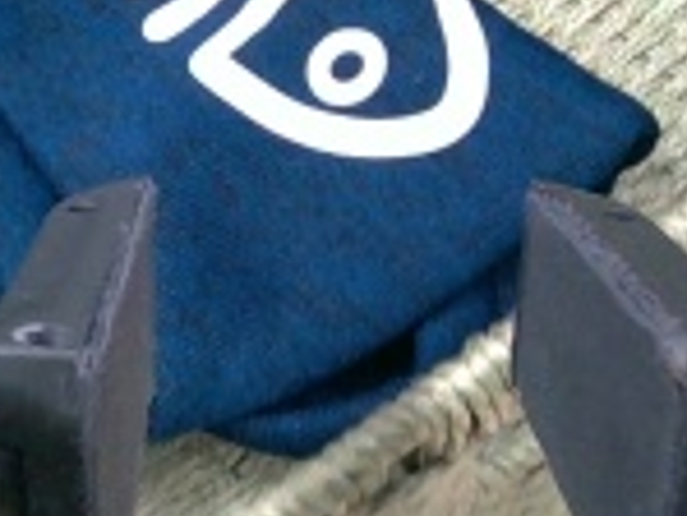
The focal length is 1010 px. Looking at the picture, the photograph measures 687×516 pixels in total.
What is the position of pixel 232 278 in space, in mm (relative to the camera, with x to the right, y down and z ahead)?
(-27, 5, 238)

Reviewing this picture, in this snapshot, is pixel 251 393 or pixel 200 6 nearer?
pixel 251 393

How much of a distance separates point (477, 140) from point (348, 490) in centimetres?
12.8

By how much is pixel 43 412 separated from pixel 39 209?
0.181 meters

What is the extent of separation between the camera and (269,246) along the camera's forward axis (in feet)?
0.793

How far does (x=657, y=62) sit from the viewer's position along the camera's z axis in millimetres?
309

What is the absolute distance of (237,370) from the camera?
231 mm

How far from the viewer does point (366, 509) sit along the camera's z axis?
0.145 m

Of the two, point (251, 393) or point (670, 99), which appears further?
point (670, 99)

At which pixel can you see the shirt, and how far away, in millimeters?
(232, 158), 251 millimeters

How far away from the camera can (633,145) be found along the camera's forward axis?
0.246m

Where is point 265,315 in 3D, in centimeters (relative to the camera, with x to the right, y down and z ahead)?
(-1.9, 1.3, 23.5)

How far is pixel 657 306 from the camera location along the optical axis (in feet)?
0.244

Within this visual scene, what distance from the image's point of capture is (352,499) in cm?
13.9

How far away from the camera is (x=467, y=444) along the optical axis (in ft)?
0.496

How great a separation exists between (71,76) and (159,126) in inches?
1.22
